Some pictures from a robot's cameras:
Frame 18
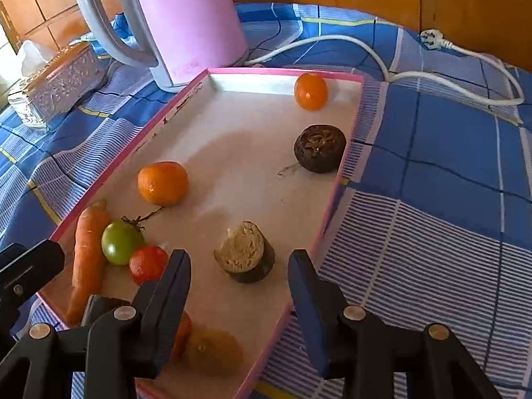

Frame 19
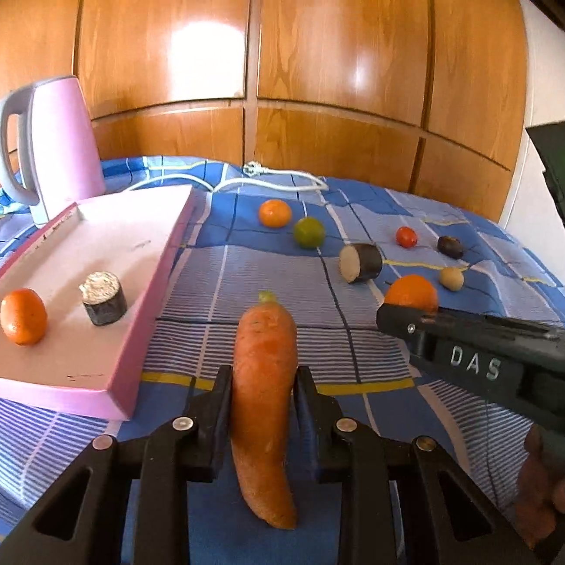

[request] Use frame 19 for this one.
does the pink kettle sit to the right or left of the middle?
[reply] left
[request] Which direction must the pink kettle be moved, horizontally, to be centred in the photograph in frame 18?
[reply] right
